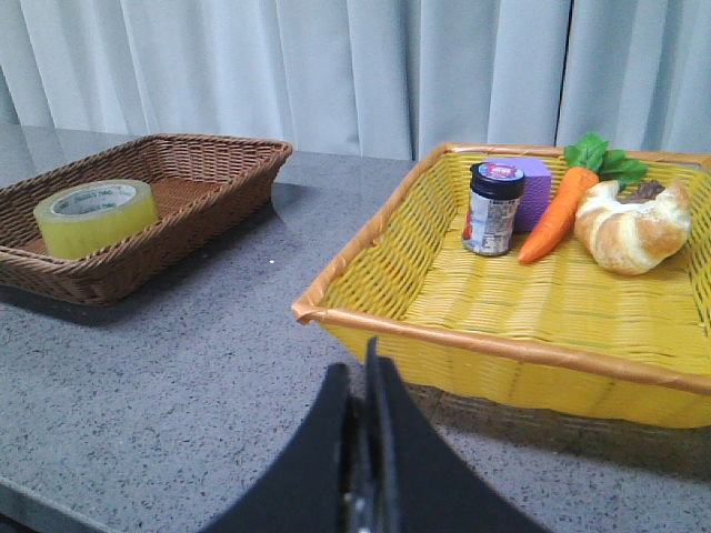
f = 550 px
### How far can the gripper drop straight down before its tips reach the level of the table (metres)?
0.179 m

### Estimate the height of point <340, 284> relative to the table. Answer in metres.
0.066 m

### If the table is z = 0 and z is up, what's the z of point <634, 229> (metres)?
0.056 m

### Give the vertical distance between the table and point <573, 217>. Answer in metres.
0.035 m

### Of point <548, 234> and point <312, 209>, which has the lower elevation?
point <312, 209>

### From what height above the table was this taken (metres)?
0.262 m

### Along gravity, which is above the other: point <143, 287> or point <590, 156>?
point <590, 156>

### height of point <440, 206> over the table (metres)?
0.030 m

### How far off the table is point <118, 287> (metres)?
0.020 m

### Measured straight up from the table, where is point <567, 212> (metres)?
0.041 m

